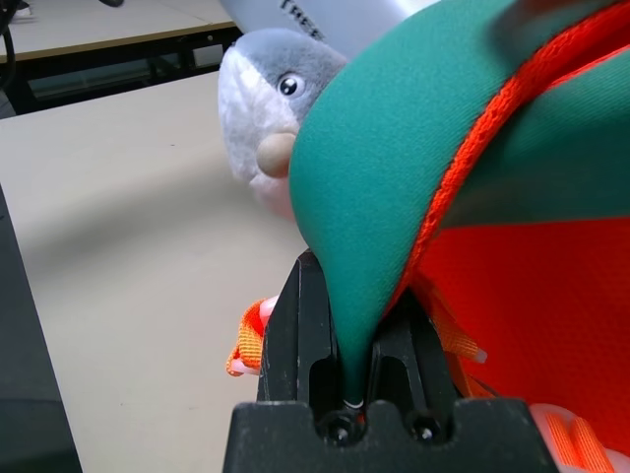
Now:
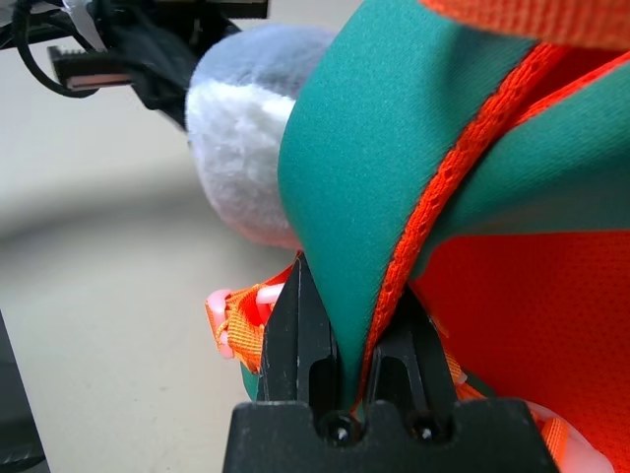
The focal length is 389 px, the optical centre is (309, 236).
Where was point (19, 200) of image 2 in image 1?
[50, 236]
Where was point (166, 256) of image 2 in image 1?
[187, 290]
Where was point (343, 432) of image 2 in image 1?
on the gripper
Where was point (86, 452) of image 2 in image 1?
out of view
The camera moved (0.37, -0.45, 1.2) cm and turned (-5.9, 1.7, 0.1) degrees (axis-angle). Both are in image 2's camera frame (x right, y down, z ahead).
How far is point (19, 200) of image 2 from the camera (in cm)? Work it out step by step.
Match in image 1: (50, 236)
Lens distortion: small
Corrected for the turn = (50, 236) rotated by (5.9, -1.7, -0.1) degrees = (32, 196)
Disparity in x = 32 - 19 = 13 px
Pixels from centre = 32 - 309 = -277 px
Depth = (focal length · move right - pixels from centre · move ahead) / disparity = (389 · 0.37 - (-277) · 1.2) / 13 = (143.93 - (-332.4)) / 13 = 476.33 / 13 = 36.6 cm
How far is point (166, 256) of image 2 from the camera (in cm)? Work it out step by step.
Match in image 1: (187, 290)
Lens distortion: small
Corrected for the turn = (187, 290) rotated by (5.9, -1.7, -0.1) degrees = (175, 250)
Disparity in x = 175 - 166 = 9 px, too small to triangulate
Depth by eye ≈ 32.4 cm
